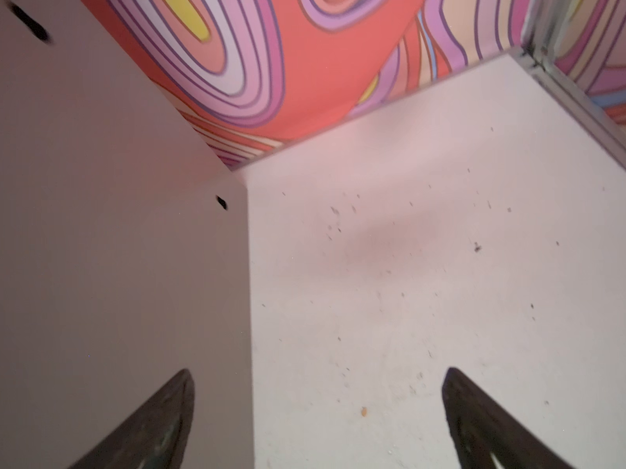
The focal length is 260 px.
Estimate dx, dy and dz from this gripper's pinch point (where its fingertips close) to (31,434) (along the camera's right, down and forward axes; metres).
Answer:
(-0.140, 0.044, 0.037)

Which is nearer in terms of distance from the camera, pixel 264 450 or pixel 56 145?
pixel 56 145

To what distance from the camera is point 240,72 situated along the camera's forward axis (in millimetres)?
402

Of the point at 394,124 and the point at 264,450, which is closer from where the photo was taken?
the point at 264,450

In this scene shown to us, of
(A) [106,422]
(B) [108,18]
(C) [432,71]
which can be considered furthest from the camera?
(C) [432,71]

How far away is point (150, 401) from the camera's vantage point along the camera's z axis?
77 millimetres

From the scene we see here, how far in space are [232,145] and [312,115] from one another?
0.16m

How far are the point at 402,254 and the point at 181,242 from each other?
0.803 ft

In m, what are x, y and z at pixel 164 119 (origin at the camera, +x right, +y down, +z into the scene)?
(-0.170, -0.124, 0.301)

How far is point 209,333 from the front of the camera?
270 mm

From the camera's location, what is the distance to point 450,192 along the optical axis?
1.067 feet

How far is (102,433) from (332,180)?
1.130 ft

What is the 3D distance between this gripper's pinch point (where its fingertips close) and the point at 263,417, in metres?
0.24

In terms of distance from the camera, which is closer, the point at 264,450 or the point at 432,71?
the point at 264,450

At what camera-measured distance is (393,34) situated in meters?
0.39

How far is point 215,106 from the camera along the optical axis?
1.440 ft

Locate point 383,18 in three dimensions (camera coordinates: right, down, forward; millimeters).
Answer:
(99, -284, 367)

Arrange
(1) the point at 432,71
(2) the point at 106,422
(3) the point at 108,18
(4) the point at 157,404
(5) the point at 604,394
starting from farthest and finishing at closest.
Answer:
(1) the point at 432,71
(3) the point at 108,18
(5) the point at 604,394
(2) the point at 106,422
(4) the point at 157,404

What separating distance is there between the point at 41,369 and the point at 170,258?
12.0cm

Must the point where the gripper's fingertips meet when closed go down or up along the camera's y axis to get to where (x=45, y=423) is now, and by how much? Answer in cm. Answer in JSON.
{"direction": "down", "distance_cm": 4.2}

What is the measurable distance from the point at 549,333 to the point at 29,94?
437 mm

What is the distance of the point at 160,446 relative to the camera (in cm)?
7.5

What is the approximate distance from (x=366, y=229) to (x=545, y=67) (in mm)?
367

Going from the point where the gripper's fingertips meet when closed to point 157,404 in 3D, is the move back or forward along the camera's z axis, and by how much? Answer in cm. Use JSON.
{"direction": "back", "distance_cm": 1.8}

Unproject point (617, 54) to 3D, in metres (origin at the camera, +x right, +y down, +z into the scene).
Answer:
(0.366, -0.202, 0.314)

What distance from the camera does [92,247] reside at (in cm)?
18.5

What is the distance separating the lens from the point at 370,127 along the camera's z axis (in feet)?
1.39
